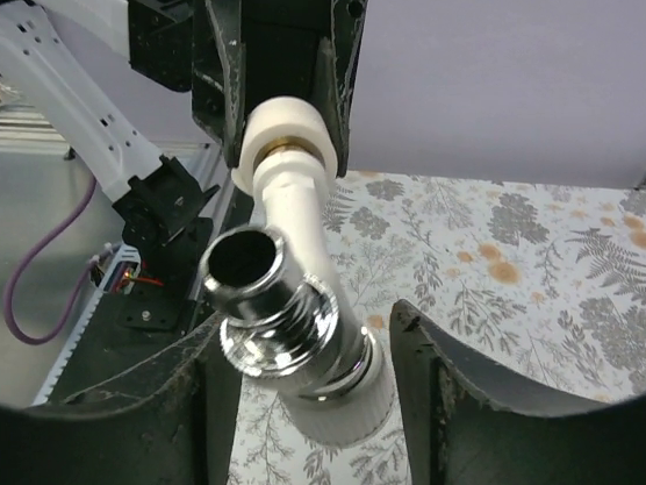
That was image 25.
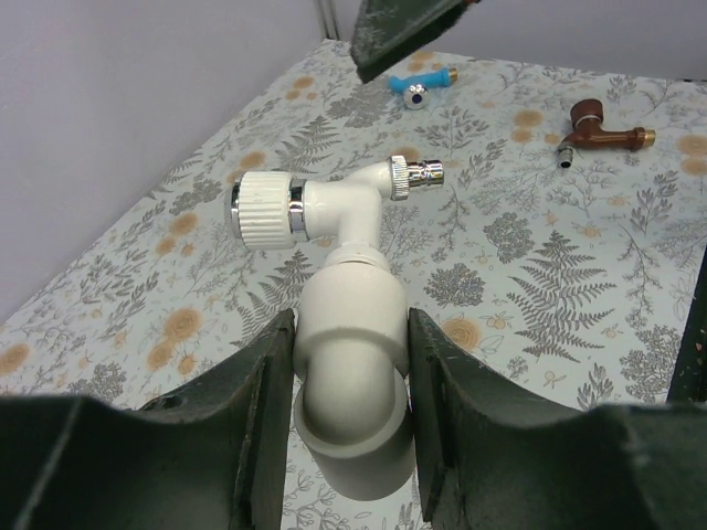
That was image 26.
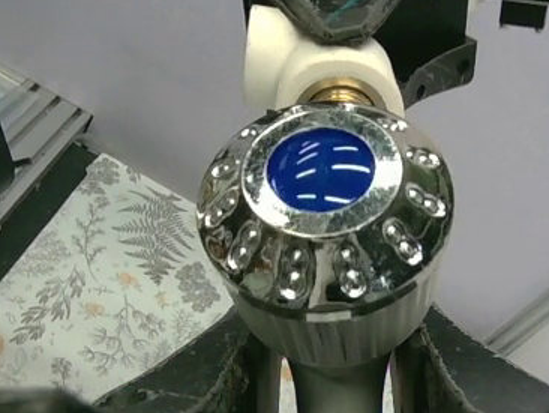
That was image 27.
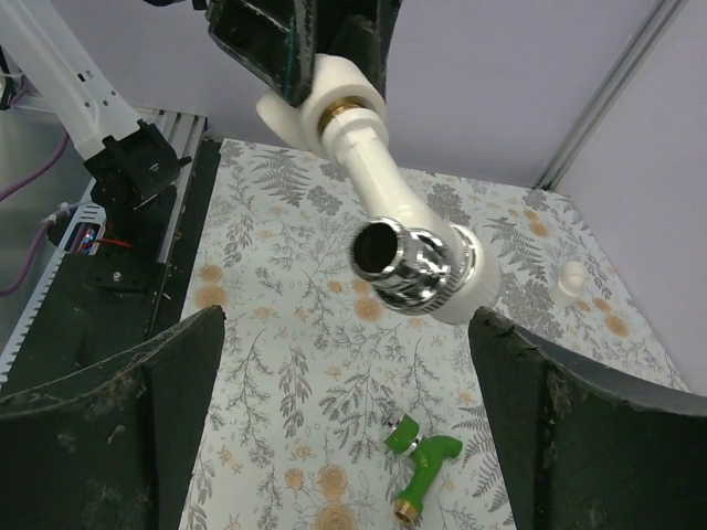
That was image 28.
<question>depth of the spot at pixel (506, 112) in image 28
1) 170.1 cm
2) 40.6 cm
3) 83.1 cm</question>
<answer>3</answer>
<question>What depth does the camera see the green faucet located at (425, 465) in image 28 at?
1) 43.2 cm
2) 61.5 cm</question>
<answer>1</answer>
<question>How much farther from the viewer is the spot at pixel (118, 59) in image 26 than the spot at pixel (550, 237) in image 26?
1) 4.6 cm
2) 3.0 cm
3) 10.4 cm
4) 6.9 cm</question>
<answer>3</answer>
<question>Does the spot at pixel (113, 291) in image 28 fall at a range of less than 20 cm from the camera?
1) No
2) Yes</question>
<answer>1</answer>
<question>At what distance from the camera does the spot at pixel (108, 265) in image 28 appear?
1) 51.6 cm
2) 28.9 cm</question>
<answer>1</answer>
